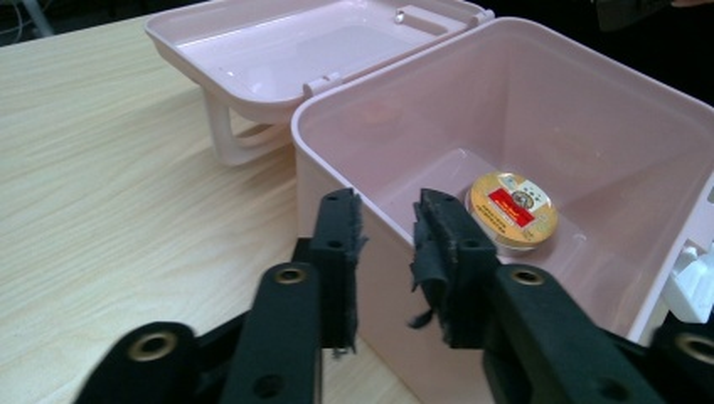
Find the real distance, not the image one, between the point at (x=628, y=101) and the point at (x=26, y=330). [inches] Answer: 15.9
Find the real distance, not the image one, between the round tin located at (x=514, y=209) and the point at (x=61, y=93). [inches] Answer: 16.6
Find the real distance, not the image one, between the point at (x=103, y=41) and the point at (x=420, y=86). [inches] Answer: 14.8
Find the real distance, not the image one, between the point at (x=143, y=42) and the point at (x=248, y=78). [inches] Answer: 9.7
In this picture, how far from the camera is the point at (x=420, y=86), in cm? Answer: 23.9
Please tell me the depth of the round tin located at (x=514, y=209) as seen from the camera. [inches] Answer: 11.2
